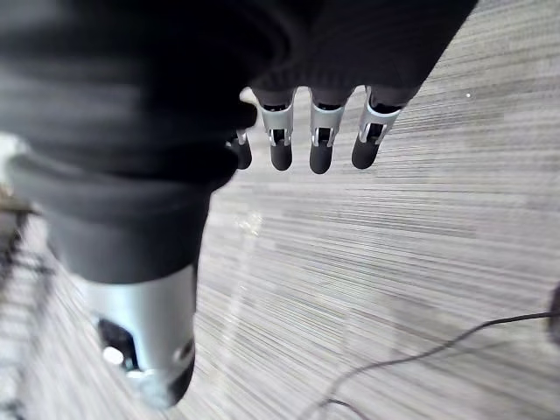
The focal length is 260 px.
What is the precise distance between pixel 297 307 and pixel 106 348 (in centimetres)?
65.3

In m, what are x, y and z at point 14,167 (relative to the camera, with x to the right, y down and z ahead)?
(-0.052, -0.010, 0.053)

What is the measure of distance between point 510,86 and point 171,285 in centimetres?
74.4

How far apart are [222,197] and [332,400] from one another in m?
0.715

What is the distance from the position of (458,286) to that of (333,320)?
26.6 centimetres

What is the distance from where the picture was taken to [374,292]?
0.587 metres

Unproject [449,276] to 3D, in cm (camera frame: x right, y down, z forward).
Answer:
(33.9, 11.1, 51.4)

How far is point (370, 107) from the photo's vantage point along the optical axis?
0.119 meters

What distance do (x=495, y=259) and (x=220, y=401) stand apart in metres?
0.773

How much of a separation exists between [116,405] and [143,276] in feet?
4.636

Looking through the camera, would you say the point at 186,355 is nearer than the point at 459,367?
Yes

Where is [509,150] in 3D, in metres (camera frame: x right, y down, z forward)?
(0.454, -0.132, 0.509)

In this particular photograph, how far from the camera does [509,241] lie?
47.4cm

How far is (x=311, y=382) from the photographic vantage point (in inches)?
24.35

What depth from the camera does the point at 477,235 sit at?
0.506 meters

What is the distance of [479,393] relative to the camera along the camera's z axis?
1.454 ft

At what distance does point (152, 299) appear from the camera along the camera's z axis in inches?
2.83

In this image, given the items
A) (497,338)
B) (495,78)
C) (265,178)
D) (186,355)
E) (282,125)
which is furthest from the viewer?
(265,178)

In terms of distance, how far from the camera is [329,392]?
23.24 inches

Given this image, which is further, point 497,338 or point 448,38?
point 497,338

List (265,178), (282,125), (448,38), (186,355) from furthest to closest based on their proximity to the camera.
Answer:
(265,178) > (282,125) > (186,355) > (448,38)

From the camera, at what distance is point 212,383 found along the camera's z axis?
0.803 m

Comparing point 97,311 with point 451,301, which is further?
point 451,301
